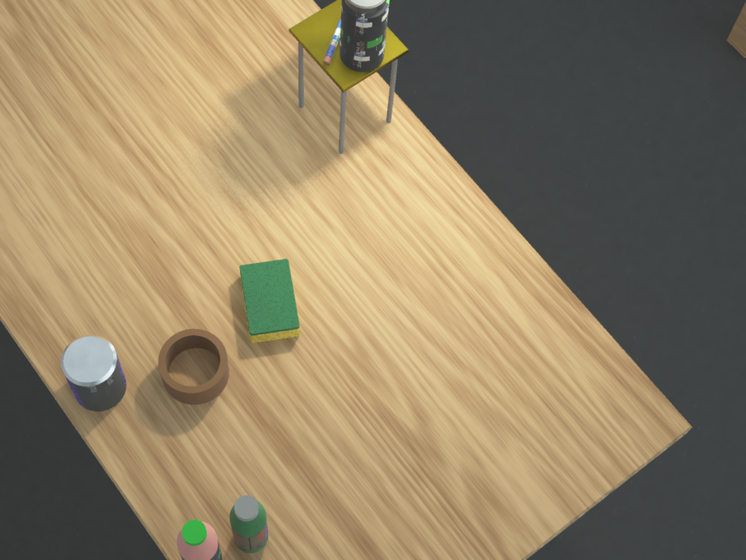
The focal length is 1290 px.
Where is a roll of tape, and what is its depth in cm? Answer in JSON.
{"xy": [186, 343], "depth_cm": 183.0}
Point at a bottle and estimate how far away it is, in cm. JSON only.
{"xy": [249, 524], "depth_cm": 162.2}
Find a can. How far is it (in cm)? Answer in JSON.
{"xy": [94, 372], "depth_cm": 171.3}
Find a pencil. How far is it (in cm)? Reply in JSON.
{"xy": [332, 45], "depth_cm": 183.3}
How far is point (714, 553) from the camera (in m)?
2.60
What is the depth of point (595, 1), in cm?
316.8
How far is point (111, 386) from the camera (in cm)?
174.4
